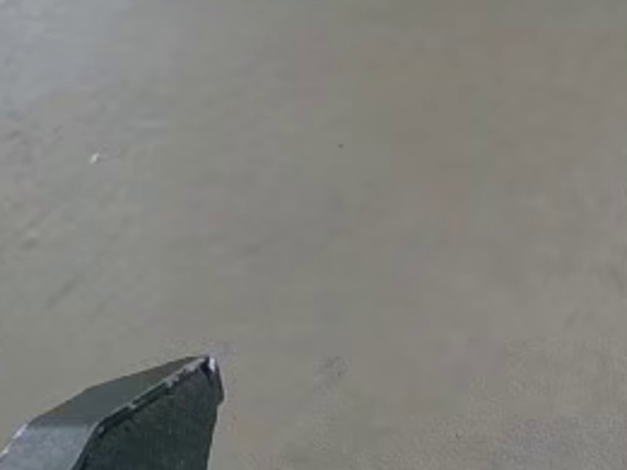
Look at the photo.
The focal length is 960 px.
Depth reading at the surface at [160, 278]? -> Around 175 mm.
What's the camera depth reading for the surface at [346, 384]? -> Around 148 mm.
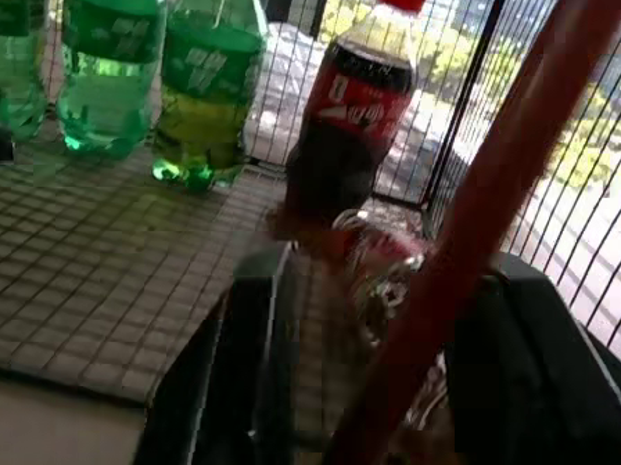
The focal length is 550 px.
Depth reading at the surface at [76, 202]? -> Around 299 mm.
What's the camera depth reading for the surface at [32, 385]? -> Around 182 mm.
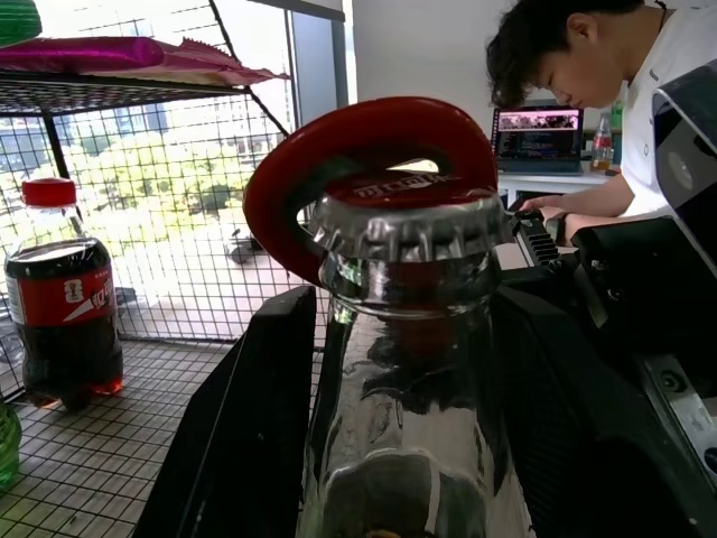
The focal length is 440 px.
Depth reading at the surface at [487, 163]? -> Around 77 mm.
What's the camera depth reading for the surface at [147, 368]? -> Around 361 mm.
